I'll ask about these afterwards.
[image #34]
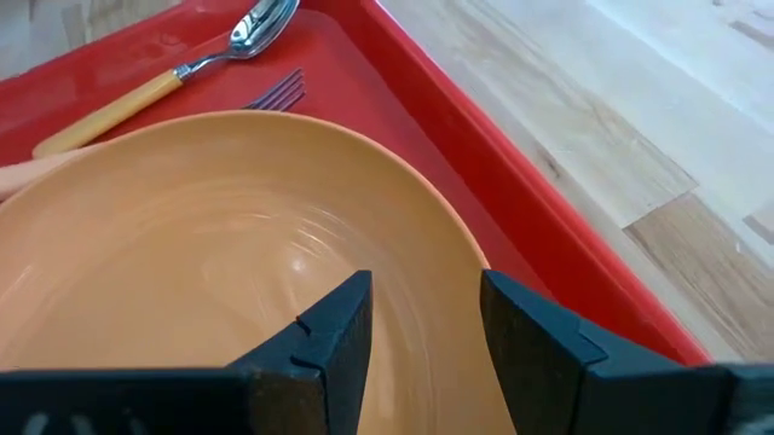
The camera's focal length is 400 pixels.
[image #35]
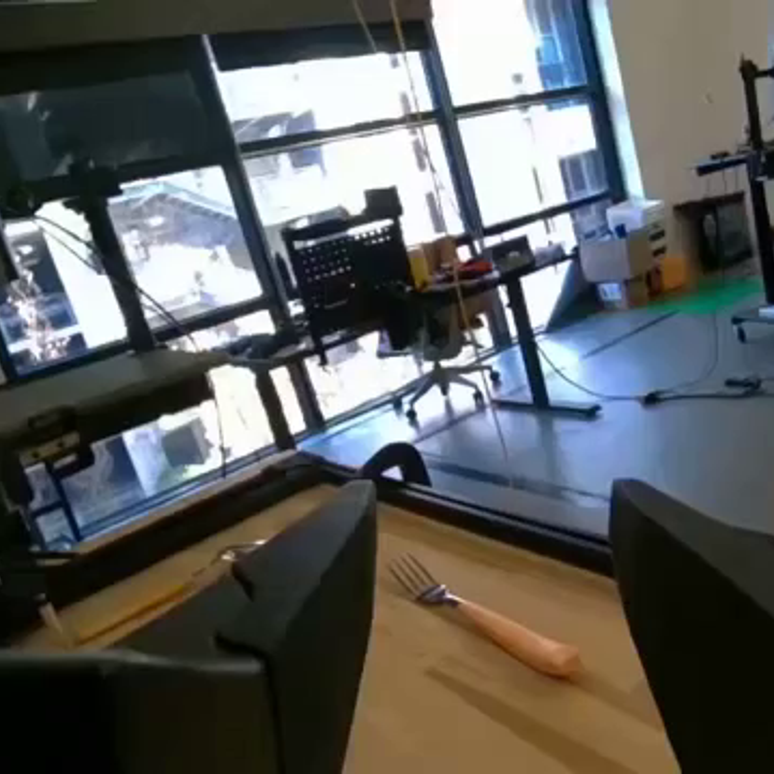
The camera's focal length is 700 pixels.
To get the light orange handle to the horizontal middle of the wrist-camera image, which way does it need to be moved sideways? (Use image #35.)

left

